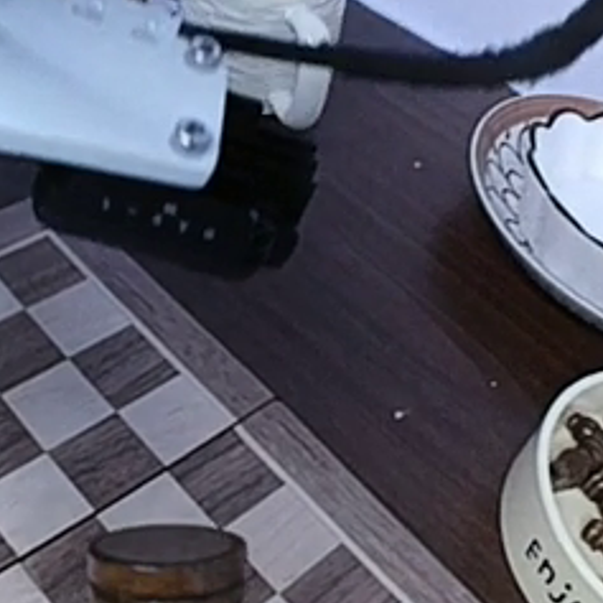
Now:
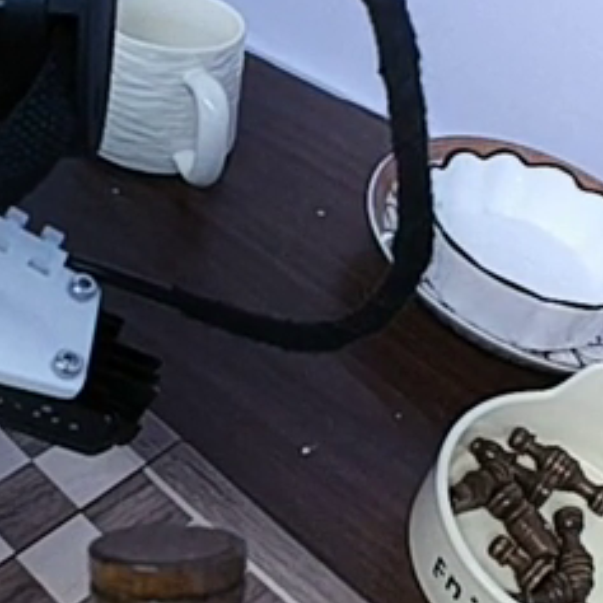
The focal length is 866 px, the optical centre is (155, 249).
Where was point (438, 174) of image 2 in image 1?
[544, 133]
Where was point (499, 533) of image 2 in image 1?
[594, 516]
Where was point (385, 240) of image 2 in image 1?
[487, 196]
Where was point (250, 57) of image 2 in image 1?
[352, 1]
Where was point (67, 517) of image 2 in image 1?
[152, 475]
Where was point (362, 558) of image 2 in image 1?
[453, 535]
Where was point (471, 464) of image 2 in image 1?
[568, 441]
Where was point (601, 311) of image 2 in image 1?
out of view
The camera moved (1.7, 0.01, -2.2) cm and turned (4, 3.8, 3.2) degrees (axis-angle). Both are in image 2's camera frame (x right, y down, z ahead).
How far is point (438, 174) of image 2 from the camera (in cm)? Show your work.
Same point in image 1: (544, 133)
Lens distortion: too large to triangulate
Depth ≈ 46.9 cm
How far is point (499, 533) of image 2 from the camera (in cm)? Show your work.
Same point in image 1: (594, 516)
Lens distortion: too large to triangulate
Depth ≈ 33.5 cm
